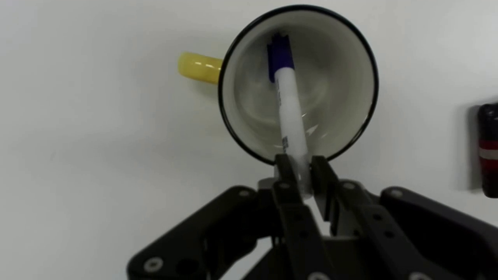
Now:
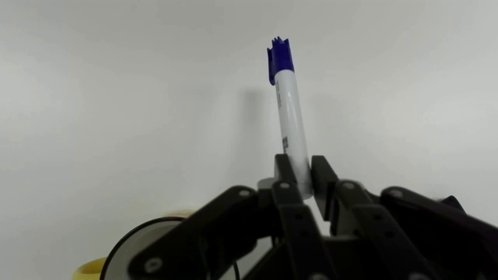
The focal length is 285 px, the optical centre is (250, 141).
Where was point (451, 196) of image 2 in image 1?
out of view
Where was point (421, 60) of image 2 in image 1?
out of view
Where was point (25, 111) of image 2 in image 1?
out of view
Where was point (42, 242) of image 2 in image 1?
[115, 28]
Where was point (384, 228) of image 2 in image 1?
on the gripper
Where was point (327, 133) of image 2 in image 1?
out of view
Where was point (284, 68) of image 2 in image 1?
moved
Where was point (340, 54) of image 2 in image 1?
out of view
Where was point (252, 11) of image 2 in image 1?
out of view
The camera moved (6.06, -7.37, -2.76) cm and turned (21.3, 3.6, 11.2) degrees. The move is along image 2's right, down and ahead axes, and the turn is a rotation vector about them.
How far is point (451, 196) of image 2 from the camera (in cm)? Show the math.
In image 1: out of view, so can't triangulate
Depth by eye ≈ 31.0 cm
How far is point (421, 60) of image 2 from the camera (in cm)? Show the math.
In image 1: out of view, so can't triangulate
Depth by eye ≈ 32.5 cm
